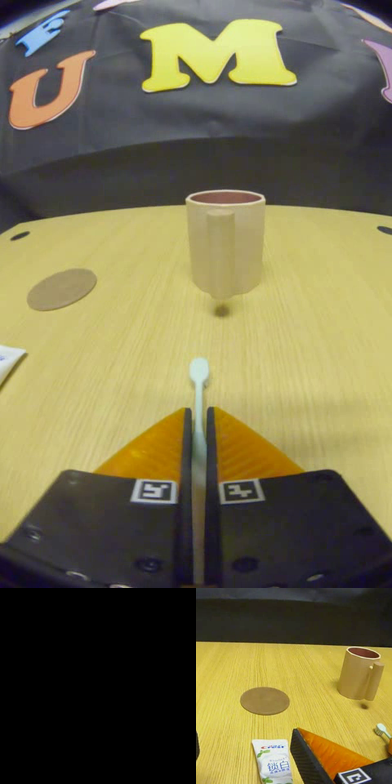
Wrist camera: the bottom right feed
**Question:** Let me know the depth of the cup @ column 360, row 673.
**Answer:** Estimated at 13.1 in.

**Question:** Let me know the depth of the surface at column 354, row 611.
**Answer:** Estimated at 24.7 in.

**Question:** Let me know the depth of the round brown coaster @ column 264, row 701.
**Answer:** Estimated at 12.9 in.

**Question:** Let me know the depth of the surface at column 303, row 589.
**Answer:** Estimated at 21.8 in.

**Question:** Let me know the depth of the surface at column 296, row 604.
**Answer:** Estimated at 22.8 in.

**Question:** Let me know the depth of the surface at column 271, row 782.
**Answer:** Estimated at 7.0 in.

